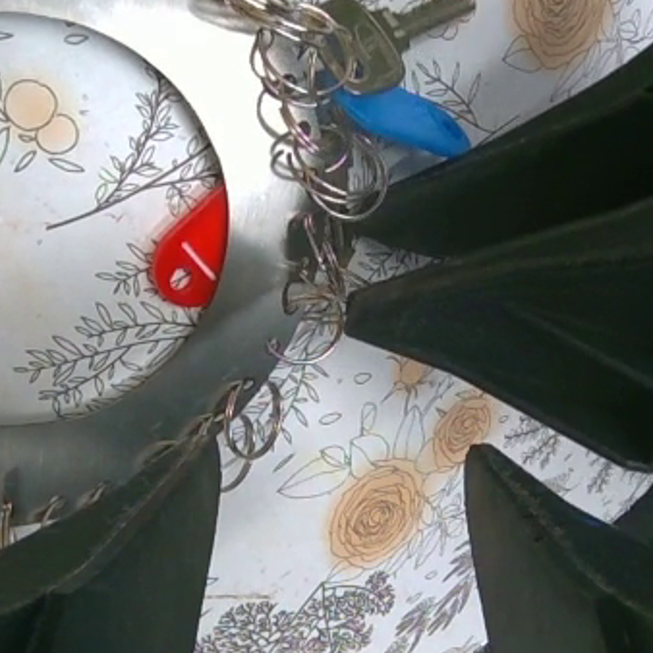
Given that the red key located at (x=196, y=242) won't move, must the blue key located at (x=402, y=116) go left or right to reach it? Left.
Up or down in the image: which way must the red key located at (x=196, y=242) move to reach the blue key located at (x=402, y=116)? Up.
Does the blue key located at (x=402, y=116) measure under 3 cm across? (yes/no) Yes.
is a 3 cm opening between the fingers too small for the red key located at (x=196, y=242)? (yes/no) No.
